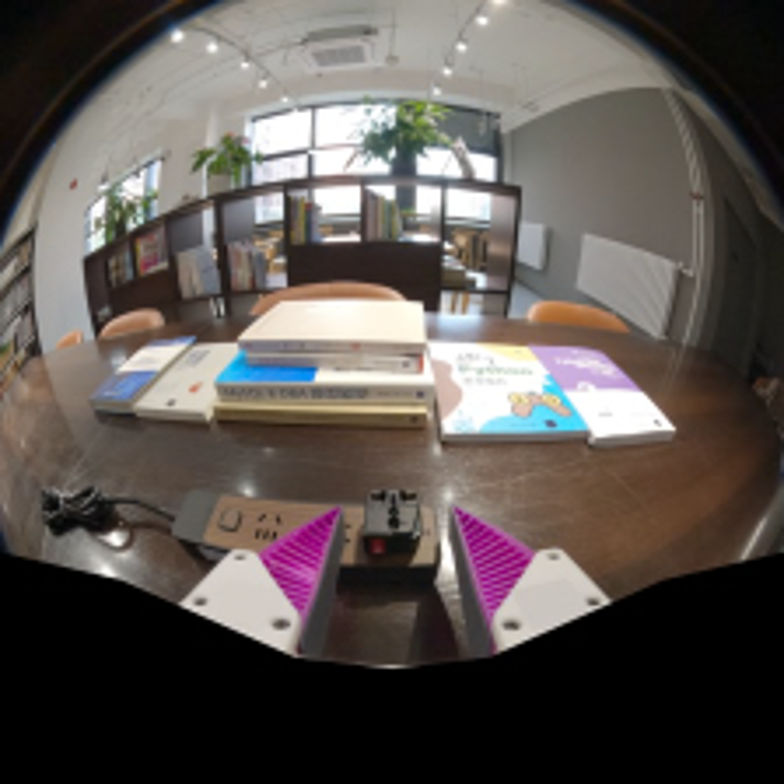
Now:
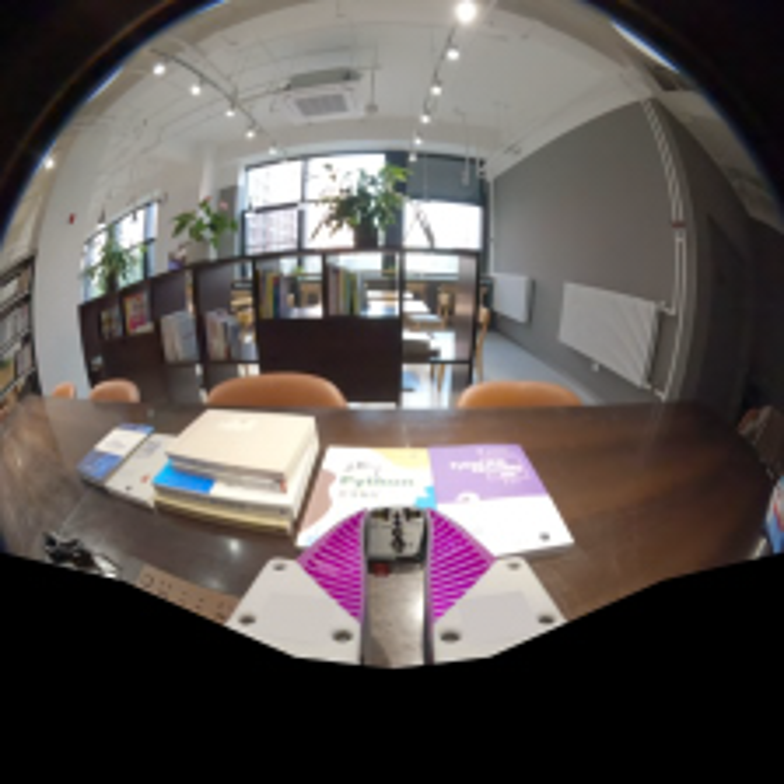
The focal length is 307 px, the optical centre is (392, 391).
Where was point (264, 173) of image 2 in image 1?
[267, 125]
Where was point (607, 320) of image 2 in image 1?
[626, 273]
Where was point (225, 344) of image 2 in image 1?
[250, 274]
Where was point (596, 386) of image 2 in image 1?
hidden
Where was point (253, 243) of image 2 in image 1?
hidden
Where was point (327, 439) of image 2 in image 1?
hidden
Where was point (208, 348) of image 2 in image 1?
[231, 278]
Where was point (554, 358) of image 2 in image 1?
hidden
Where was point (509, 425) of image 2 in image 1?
[583, 337]
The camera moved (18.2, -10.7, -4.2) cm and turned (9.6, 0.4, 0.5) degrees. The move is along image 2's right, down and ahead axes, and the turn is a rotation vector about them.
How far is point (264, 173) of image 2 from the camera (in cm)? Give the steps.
Match in image 1: (267, 125)
Lens distortion: too large to triangulate
Depth ≈ 479.3 cm
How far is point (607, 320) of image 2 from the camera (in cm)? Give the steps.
Match in image 1: (626, 273)
Lens distortion: too large to triangulate
Depth ≈ 232.6 cm
